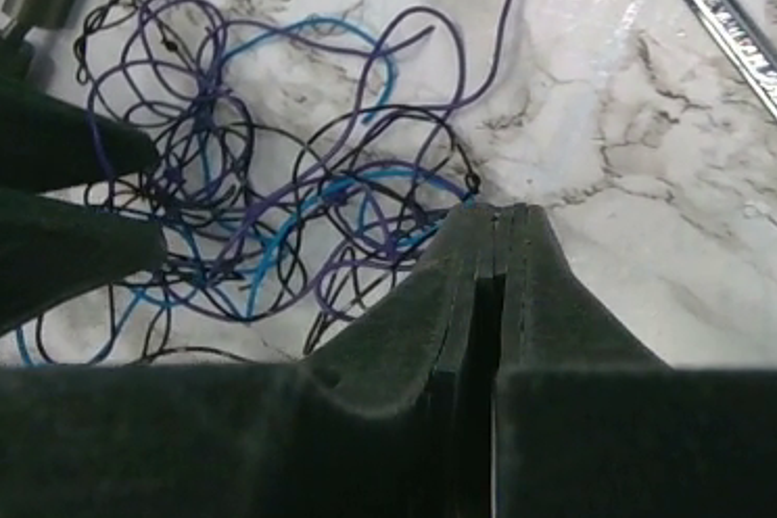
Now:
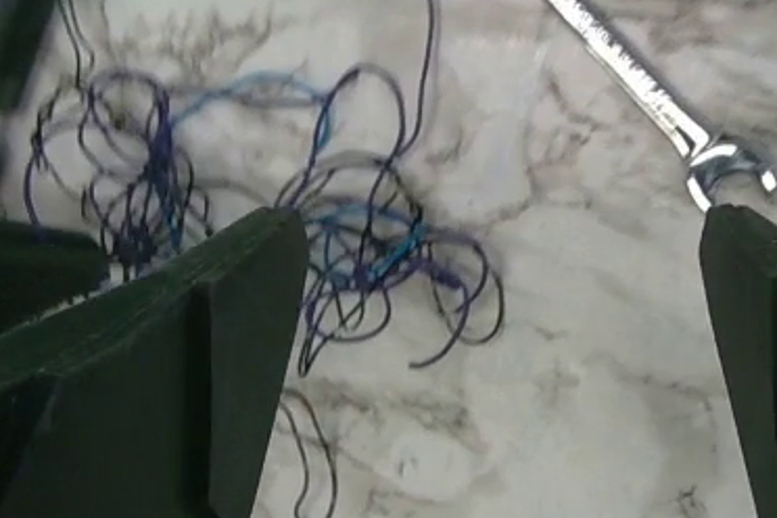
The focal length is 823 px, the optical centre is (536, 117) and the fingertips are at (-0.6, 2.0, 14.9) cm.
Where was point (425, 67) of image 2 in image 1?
[503, 15]
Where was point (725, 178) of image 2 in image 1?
out of view
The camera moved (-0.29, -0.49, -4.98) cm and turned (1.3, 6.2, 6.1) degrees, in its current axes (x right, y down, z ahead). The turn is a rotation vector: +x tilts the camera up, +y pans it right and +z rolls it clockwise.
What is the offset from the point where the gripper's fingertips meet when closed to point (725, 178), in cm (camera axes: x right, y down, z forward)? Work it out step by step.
In image 1: out of view, so can't triangulate
Depth by eye ≈ 28.2 cm
Right of the camera = (x - centre x) × depth / focal length = (725 - 536) × 28.2 / 823 = 6.5 cm
Down from the camera = (y - centre y) × depth / focal length = (178 - 117) × 28.2 / 823 = 2.1 cm
From the fingertips = (right, down, depth) - fingertips = (6.5, 2.1, 28.2) - (-0.6, 2.0, 14.9) = (7.1, 0.1, 13.3) cm
Would the fingertips close on that exact spot? no
